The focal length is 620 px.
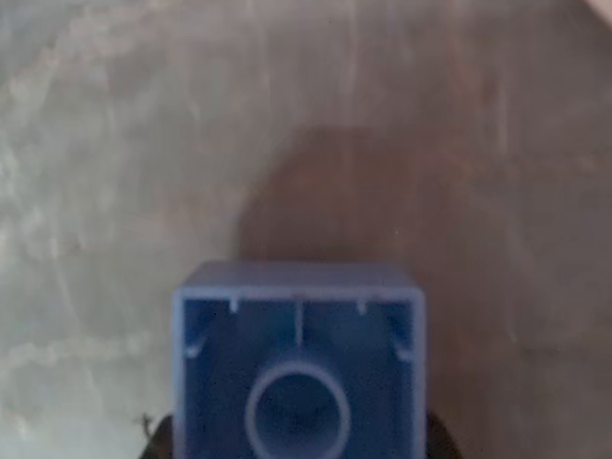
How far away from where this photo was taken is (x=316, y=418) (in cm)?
8.9

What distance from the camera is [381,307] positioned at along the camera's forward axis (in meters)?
0.091

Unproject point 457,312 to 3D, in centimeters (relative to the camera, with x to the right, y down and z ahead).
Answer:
(2.4, 1.1, 10.5)

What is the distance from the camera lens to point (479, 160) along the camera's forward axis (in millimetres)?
101

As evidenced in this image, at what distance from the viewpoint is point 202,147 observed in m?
0.105

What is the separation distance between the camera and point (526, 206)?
0.102 metres

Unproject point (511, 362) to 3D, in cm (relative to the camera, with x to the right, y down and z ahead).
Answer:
(3.2, 1.8, 10.5)

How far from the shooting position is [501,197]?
102mm

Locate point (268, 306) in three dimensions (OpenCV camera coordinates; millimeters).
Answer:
(-5, 9, 89)

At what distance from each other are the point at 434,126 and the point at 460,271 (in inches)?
0.86

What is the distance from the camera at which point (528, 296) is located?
0.340 ft

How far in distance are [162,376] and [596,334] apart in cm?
7.0

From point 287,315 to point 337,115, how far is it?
0.105 feet

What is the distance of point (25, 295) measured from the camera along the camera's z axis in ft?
0.363

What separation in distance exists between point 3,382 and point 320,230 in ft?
0.198

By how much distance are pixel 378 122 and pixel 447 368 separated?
0.038 metres

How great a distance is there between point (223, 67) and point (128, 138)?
0.020 meters

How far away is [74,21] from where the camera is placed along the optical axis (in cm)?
10.4
